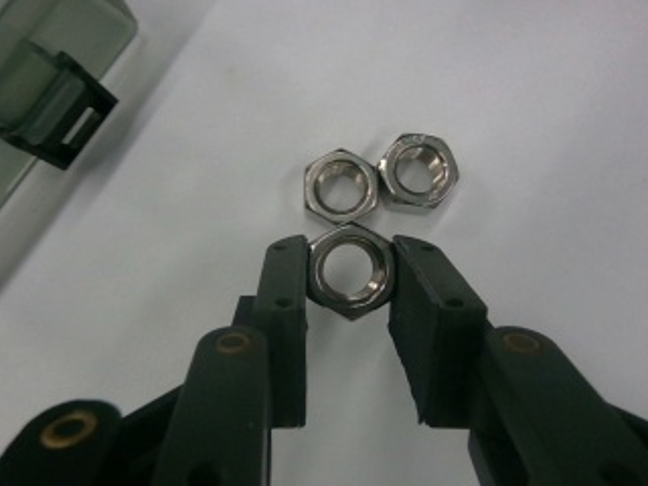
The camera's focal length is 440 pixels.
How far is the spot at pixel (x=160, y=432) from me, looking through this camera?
6.3 centimeters
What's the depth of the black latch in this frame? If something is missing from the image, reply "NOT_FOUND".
11.0 centimeters
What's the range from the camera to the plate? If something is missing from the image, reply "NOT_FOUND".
NOT_FOUND
